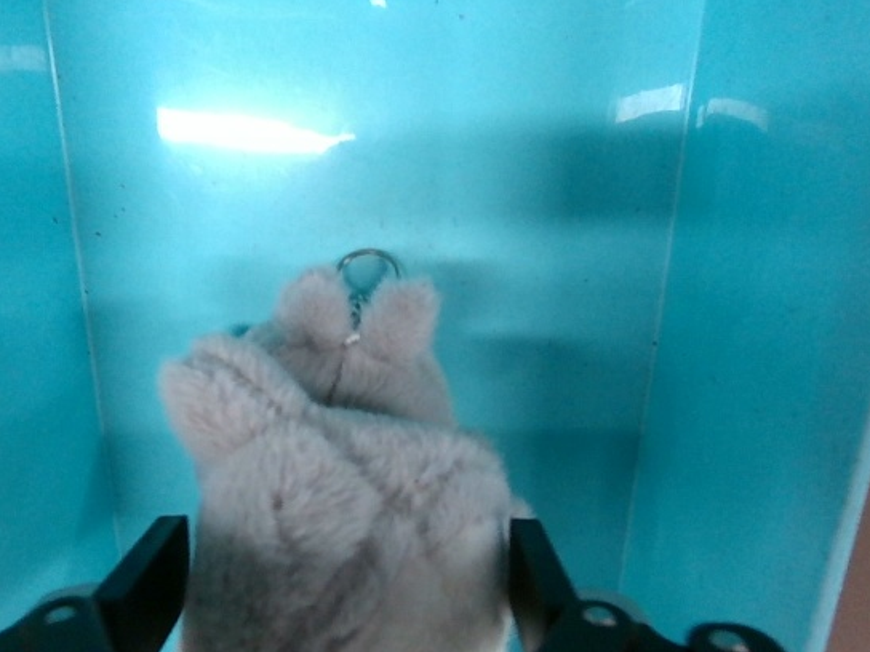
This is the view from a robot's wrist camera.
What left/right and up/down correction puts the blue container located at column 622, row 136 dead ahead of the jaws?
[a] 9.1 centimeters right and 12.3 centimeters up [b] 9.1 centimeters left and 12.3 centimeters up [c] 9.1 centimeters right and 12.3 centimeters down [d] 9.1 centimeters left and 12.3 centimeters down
[a] 9.1 centimeters right and 12.3 centimeters up
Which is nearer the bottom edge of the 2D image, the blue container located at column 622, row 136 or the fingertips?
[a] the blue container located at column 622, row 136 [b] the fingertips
[b] the fingertips
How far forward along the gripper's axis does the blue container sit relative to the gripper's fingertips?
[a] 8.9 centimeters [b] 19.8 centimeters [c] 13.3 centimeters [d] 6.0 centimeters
[d] 6.0 centimeters
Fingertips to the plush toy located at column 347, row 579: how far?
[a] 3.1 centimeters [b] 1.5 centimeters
[a] 3.1 centimeters
